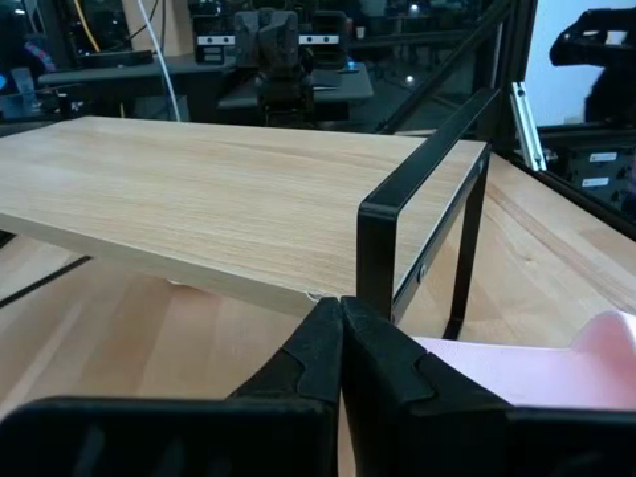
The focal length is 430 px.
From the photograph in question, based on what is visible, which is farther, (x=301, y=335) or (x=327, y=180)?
(x=327, y=180)

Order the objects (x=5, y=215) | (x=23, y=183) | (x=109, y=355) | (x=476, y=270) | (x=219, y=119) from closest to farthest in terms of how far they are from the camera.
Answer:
1. (x=5, y=215)
2. (x=23, y=183)
3. (x=109, y=355)
4. (x=476, y=270)
5. (x=219, y=119)

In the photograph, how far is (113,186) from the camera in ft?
0.833

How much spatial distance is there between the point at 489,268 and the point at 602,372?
0.563 ft

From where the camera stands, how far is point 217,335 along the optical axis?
1.138ft

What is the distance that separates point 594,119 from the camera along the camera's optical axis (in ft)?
2.537

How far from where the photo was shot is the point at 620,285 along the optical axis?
1.274ft

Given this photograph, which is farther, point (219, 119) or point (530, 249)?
point (219, 119)

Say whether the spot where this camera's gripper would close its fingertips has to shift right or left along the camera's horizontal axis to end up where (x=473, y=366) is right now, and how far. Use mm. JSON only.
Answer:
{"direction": "right", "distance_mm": 91}

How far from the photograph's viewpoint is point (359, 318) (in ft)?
0.301

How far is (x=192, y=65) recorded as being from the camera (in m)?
1.010

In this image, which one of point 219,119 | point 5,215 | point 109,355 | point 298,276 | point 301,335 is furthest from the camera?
point 219,119

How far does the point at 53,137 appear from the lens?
388mm

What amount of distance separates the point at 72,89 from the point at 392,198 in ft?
3.715

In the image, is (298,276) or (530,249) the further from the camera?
(530,249)

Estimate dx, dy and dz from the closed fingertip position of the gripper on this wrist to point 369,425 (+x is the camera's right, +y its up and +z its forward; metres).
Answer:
(0.004, -0.013, -0.035)

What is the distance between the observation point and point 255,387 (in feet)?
0.202

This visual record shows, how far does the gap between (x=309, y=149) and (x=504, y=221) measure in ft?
0.997

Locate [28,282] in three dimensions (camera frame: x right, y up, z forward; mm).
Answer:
(-304, -47, 431)

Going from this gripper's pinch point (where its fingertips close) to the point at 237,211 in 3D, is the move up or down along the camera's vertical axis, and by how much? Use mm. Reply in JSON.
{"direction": "up", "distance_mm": 33}

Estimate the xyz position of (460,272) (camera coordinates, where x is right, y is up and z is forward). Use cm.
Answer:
(10.4, -2.5, 32.1)

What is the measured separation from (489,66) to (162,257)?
696mm

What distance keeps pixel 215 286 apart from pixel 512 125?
2.276ft

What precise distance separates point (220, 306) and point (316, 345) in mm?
322

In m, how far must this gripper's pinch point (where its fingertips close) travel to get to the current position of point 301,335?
0.030

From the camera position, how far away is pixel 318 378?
0.065m

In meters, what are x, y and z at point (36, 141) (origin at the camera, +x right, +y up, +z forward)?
(-0.260, 0.090, 0.380)
